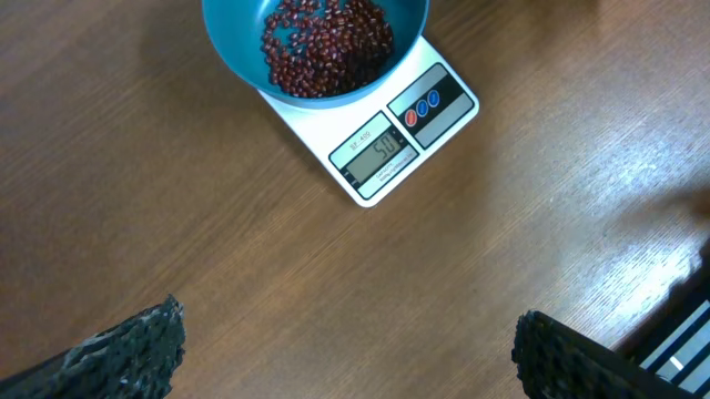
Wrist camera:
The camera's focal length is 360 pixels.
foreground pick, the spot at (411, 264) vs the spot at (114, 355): The spot at (114, 355).
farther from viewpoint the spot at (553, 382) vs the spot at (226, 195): The spot at (226, 195).
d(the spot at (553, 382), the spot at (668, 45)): 441 mm.
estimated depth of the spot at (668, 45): 365 mm.
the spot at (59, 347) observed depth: 335 mm.
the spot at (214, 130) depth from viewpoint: 359 mm.
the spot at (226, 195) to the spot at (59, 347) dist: 210 mm.
